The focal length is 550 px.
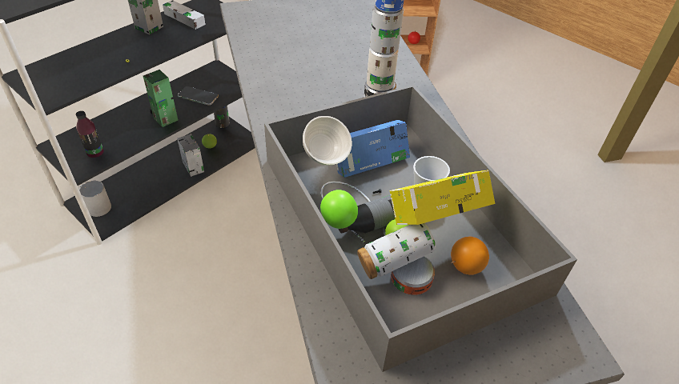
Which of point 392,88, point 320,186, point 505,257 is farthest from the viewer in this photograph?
point 392,88

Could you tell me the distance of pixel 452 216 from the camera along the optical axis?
1236 mm

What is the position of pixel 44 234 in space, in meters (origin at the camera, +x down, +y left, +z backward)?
(0.161, 1.131, -2.093)

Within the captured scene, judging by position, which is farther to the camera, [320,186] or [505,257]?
[320,186]

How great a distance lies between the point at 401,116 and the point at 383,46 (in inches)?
7.51

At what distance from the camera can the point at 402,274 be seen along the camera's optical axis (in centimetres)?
107.4

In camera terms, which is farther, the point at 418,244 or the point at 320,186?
the point at 320,186

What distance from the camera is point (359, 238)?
1179 millimetres

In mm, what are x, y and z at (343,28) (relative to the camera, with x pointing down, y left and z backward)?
(-539, -15, -1798)

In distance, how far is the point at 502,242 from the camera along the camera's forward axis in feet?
3.903

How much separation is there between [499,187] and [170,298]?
125.9cm

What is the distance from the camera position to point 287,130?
4.252ft

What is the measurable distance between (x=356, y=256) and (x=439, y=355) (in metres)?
0.266

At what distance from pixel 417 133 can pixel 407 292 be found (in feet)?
1.641

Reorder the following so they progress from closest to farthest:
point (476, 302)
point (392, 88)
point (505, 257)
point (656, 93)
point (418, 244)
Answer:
point (476, 302) → point (418, 244) → point (505, 257) → point (392, 88) → point (656, 93)

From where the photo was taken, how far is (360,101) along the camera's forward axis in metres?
1.334

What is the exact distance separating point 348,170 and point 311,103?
0.315 meters

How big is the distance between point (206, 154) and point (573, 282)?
1.592m

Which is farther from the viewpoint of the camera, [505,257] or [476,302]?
[505,257]

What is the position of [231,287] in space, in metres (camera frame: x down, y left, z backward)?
(0.343, 0.389, -1.956)

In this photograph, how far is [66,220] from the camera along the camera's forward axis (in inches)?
84.39

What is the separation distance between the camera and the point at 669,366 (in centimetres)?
180.6

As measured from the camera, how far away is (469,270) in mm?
1085
